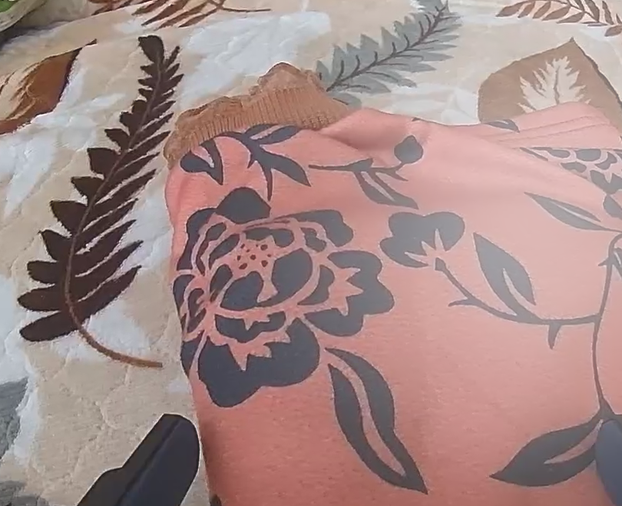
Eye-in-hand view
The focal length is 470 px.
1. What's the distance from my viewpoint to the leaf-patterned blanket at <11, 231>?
Approx. 209 mm.
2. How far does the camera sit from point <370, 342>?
Approx. 112 mm.
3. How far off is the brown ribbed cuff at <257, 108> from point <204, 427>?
Approx. 115 mm.
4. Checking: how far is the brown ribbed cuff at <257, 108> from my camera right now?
Approx. 173 mm.
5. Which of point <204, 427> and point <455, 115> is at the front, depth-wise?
Point <204, 427>.
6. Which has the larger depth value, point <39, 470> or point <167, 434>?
Point <39, 470>.
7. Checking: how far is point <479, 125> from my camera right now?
Approx. 220 mm.
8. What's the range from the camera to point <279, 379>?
Approx. 108 mm.
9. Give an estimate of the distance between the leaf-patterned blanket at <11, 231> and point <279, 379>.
Approx. 185 mm.
